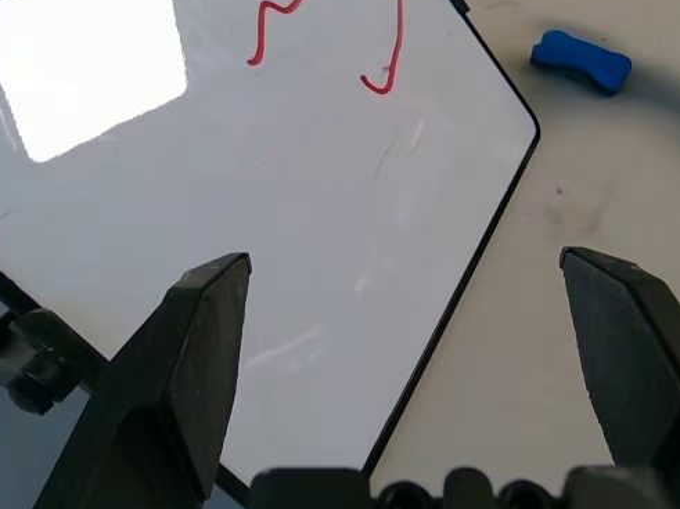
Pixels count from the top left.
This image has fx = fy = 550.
* **depth order the point at <256, 332> vs the point at <521, 295> - farther:** the point at <521, 295>
* **distance camera to the point at <147, 293>:** 17.5 cm
* **the point at <358, 143> camera depth:** 24.6 cm
* **the point at <406, 108> depth estimate:** 27.1 cm
